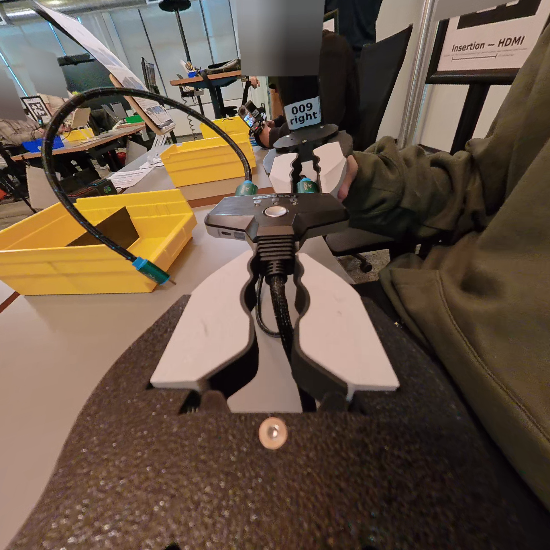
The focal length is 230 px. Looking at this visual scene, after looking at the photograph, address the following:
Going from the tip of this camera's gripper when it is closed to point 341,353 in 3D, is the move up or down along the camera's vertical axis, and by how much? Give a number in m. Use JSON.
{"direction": "down", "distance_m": 0.035}

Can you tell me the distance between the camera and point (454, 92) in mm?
2516

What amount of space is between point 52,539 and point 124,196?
0.573 meters

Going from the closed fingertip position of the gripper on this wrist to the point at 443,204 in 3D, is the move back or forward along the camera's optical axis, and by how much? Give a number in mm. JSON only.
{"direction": "forward", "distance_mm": 199}

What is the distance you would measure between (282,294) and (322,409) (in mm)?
68

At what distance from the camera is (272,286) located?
0.122 meters

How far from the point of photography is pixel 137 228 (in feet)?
1.733

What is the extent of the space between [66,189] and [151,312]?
2.024 ft

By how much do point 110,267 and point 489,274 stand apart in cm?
46.7

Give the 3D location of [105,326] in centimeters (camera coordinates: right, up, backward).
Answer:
(-24.9, -7.5, -34.0)

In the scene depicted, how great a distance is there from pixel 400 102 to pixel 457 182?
3897 millimetres

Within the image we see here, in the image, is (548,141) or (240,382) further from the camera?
(548,141)

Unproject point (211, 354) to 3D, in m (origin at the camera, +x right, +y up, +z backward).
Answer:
(-0.019, -0.024, -0.070)

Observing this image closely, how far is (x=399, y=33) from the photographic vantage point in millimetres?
863

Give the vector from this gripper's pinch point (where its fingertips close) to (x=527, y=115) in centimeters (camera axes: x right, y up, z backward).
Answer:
(25.4, 14.9, -8.8)

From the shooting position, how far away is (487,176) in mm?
312

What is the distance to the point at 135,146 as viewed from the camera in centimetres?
354.4

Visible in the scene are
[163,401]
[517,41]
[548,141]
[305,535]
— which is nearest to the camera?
[305,535]

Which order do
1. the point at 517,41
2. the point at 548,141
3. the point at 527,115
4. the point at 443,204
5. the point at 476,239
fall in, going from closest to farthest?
the point at 548,141 → the point at 527,115 → the point at 476,239 → the point at 443,204 → the point at 517,41

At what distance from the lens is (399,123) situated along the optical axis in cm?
332.0

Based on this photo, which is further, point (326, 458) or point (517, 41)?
point (517, 41)

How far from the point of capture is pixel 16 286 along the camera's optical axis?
403 mm

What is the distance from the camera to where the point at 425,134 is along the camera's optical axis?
10.069ft

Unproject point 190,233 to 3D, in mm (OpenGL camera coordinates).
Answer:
(-179, 88, -488)

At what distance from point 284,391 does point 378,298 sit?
19.8 centimetres

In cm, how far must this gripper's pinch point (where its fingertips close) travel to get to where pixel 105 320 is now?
34.0

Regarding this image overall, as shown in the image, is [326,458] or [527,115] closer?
[326,458]
